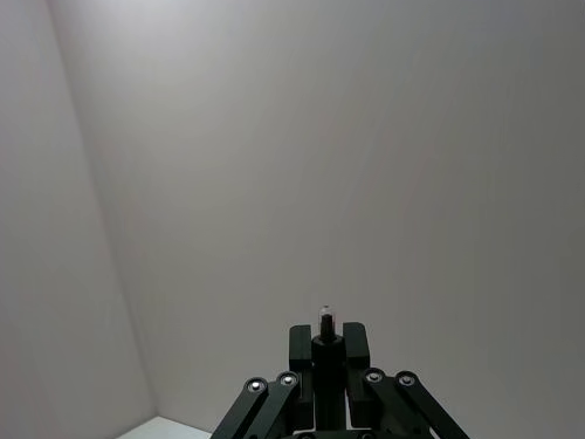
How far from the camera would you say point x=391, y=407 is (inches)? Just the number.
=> 5.7
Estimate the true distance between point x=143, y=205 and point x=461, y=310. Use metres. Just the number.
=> 0.590
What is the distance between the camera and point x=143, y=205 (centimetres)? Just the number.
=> 83.4
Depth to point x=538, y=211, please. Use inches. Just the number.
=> 14.7
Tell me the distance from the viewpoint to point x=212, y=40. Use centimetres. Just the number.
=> 61.6
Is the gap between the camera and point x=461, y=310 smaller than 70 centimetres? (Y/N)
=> Y.
